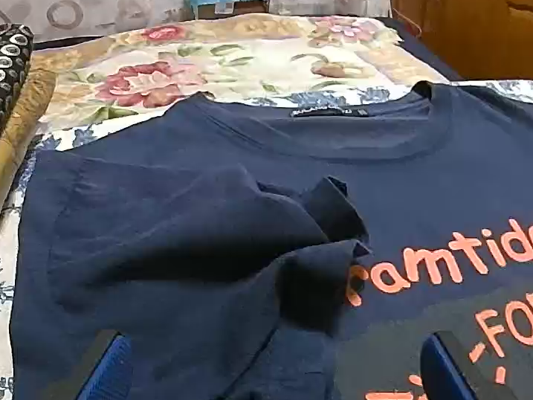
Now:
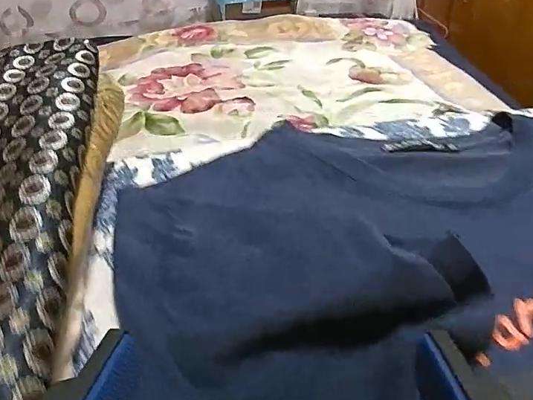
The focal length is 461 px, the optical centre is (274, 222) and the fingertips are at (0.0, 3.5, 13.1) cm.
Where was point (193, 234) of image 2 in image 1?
[94, 189]
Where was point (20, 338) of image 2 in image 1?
out of view
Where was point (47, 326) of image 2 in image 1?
out of view
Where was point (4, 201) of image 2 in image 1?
out of view
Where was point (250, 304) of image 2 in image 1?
[134, 244]
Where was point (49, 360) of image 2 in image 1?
out of view
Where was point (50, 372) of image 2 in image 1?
out of view
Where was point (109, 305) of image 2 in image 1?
[15, 249]
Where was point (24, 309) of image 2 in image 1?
out of view
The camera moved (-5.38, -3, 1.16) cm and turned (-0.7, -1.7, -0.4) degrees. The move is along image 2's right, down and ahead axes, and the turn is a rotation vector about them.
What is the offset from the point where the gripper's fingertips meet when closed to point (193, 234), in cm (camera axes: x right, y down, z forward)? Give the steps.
Match in image 1: (94, 189)
Lens distortion: too large to triangulate
Estimated depth ≈ 24.5 cm
Right of the camera = (x - centre x) * depth / focal length = (193 - 274) * 24.5 / 461 = -4.3 cm
Down from the camera = (y - centre y) * depth / focal length = (234 - 222) * 24.5 / 461 = 0.6 cm
Offset = (right, down, depth) - fingertips = (-4.3, 0.6, 24.5) - (0.0, 3.5, 13.1) = (-4.3, -2.9, 11.4) cm
Between the fingers? no
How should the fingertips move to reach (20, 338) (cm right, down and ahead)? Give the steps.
Match in image 1: out of view, so can't triangulate
Estimated depth ≈ 14.1 cm
Right of the camera ≈ -8.9 cm
Down from the camera ≈ 4.1 cm
Offset = (right, down, depth) - fingertips = (-8.9, 4.1, 14.1) - (0.0, 3.5, 13.1) = (-8.9, 0.6, 1.0) cm
Between the fingers? no
